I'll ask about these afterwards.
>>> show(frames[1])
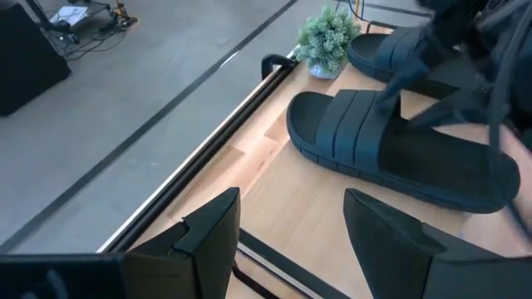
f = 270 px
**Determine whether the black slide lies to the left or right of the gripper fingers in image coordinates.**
right

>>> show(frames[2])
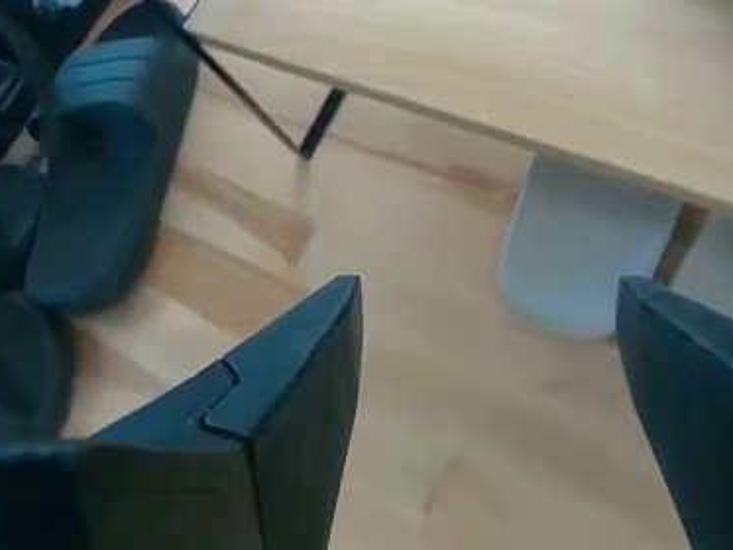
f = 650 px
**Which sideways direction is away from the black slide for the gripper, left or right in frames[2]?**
right

